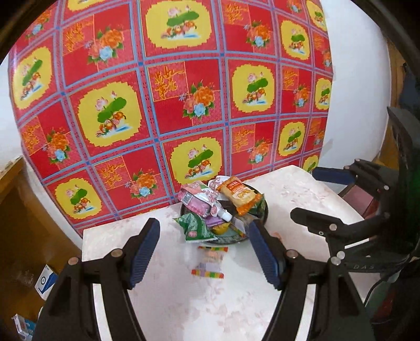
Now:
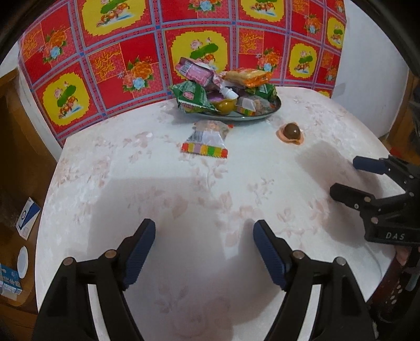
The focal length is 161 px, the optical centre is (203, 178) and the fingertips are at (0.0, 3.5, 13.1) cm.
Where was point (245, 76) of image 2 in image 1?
[237, 203]
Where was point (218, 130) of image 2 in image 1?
[216, 259]
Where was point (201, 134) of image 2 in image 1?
[204, 265]
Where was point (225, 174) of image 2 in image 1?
[223, 292]
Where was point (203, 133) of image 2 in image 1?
[206, 264]
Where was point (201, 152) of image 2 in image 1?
[205, 276]
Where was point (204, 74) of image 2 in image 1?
[203, 206]
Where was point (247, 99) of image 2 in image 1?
[239, 220]
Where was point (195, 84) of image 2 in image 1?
[196, 218]
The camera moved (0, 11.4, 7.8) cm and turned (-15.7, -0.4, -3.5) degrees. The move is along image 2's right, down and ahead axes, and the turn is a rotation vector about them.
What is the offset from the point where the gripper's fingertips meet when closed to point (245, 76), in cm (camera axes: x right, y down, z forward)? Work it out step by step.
Match in image 1: (237, 203)
Lens distortion: too large to triangulate
Depth: about 18.7 cm
Right of the camera: about 5.8 cm
Down from the camera: about -14.2 cm
From the fingertips = (right, down, depth) - fingertips = (5.8, -14.2, 18.7) - (0.0, 3.5, 13.1) = (5.8, -17.7, 5.6) cm
Between the fingers? no
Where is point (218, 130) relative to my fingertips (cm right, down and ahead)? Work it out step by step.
Match in image 1: (216, 259)
Lens distortion: too large to triangulate
Depth: about 16.8 cm
Right of the camera: about 1.6 cm
Down from the camera: about -5.2 cm
From the fingertips = (right, down, depth) - fingertips = (1.6, -5.2, 16.8) - (0.0, 3.5, 13.1) = (1.6, -8.7, 3.7) cm
Between the fingers? no
